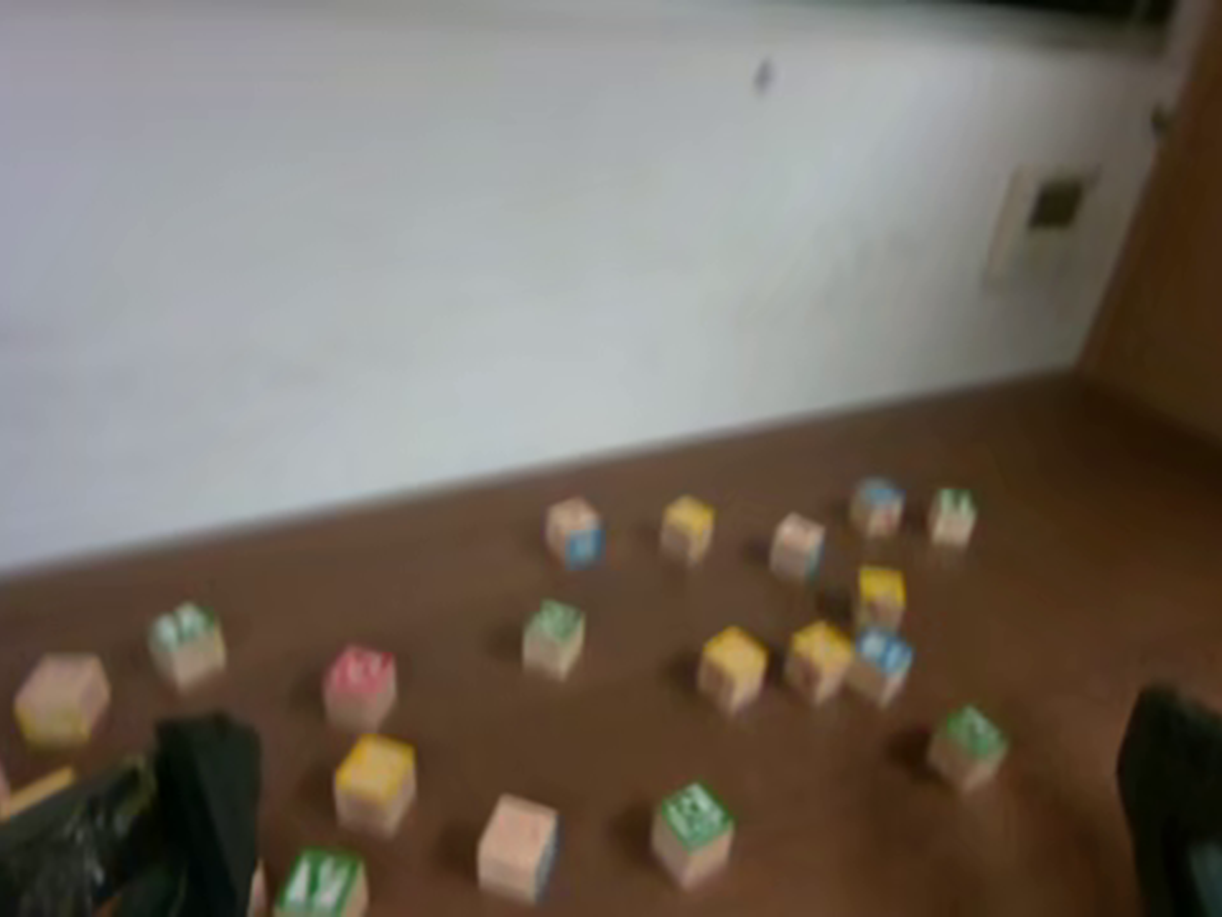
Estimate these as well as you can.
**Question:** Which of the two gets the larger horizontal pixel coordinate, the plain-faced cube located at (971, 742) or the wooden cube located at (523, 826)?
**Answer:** the plain-faced cube

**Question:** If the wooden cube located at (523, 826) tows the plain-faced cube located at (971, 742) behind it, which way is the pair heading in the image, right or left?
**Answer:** left

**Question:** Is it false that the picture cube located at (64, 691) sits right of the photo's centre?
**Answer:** yes

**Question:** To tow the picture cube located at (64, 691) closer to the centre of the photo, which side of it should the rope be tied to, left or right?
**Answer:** right

